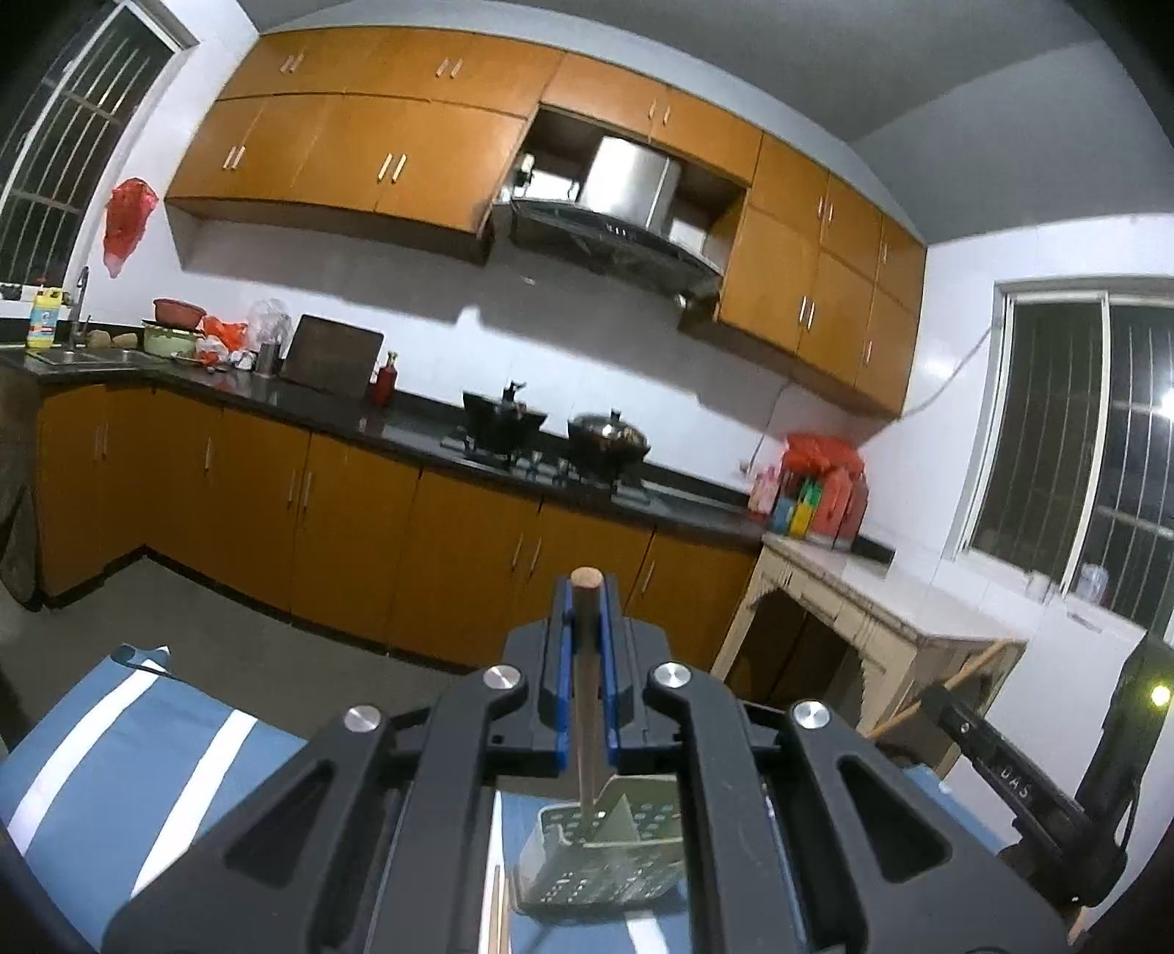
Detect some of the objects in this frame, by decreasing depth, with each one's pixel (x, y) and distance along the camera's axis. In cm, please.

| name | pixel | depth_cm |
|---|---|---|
| yellow detergent bottle | [809, 497] | 202.3 |
| red plastic bag | [814, 454] | 195.9 |
| red bottle | [849, 530] | 187.1 |
| red bottle | [826, 521] | 181.1 |
| red bottle | [383, 388] | 169.3 |
| black cutting board | [329, 356] | 164.0 |
| gas stove | [538, 467] | 151.5 |
| red plastic bag | [233, 335] | 148.7 |
| stainless steel range hood | [617, 223] | 135.9 |

